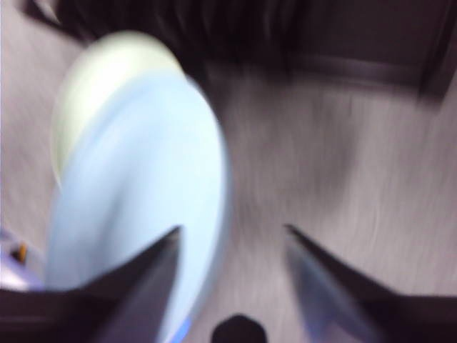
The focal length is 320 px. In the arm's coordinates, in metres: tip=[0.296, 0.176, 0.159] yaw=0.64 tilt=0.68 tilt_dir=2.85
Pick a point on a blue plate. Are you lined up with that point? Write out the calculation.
Blue plate: at (143, 207)
Going straight down, the gripper lands at: (313, 228)
Gap right in the image ≈ -0.102 m
Gap up in the image ≈ 0.015 m
Image right, in the arm's axes = (cos(yaw), sin(yaw)) = (cos(0.64), sin(0.64)) = (0.802, 0.597)
Image up, in the arm's axes = (-sin(yaw), cos(yaw)) = (-0.597, 0.802)
Move = gap right · image right + gap up · image up = -0.102 · (0.802, 0.597) + 0.015 · (-0.597, 0.802) = (-0.091, -0.049) m
New position = tip + move = (0.296, 0.176) + (-0.091, -0.049) = (0.205, 0.127) m
Length of the move = √((-0.091)² + (-0.049)²) = 0.103 m
Lined up (within 0.02 m)? 0.103 ≥ 0.02, so no
